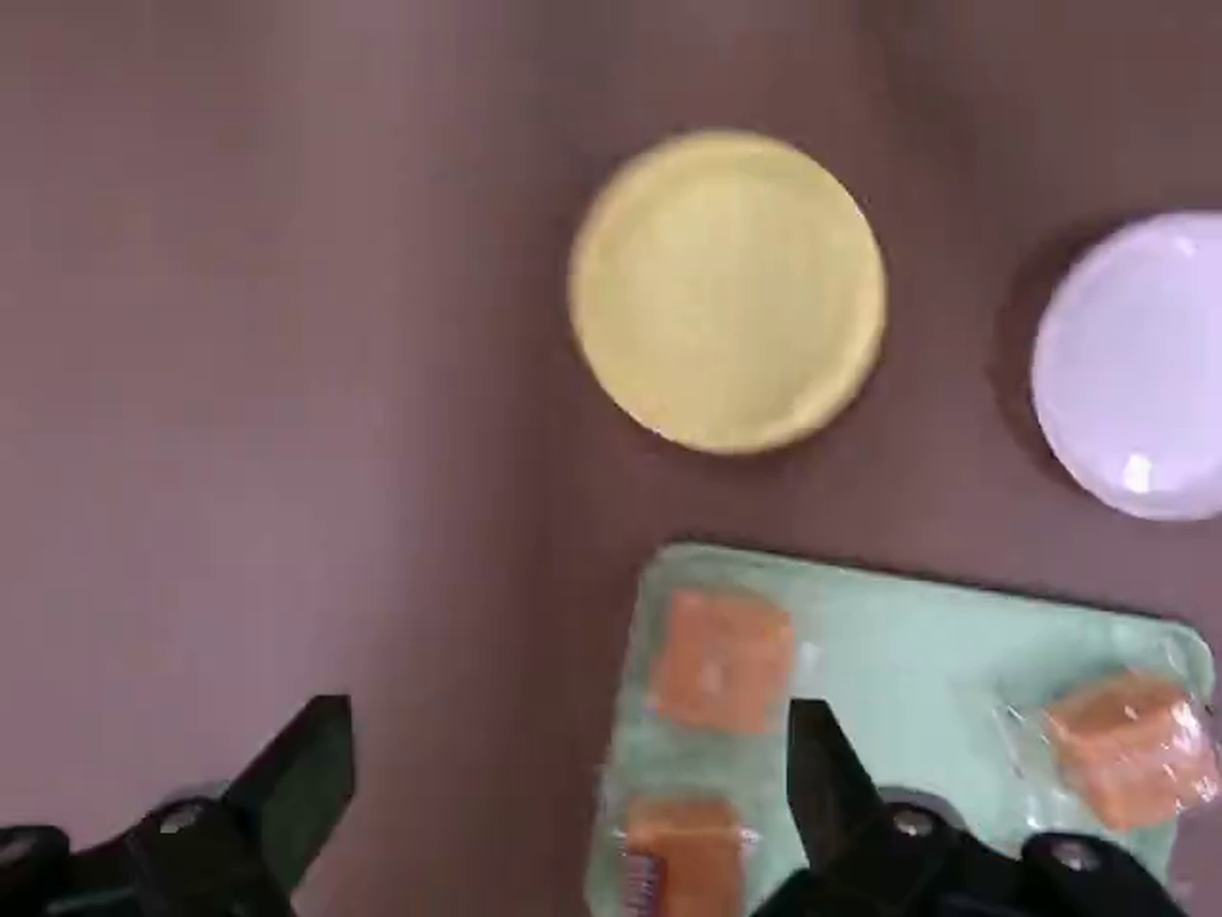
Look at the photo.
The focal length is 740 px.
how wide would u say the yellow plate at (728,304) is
The yellow plate at (728,304): about 0.188 meters.
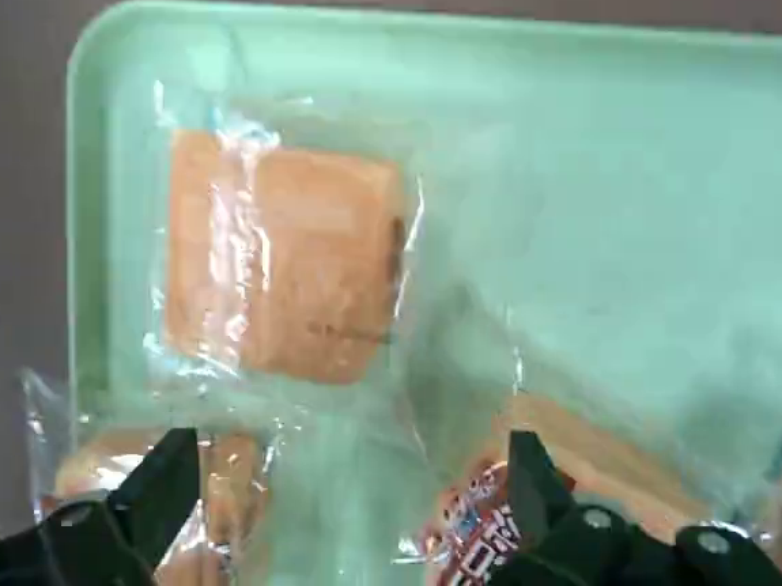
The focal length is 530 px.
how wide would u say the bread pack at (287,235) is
The bread pack at (287,235): about 0.087 meters.
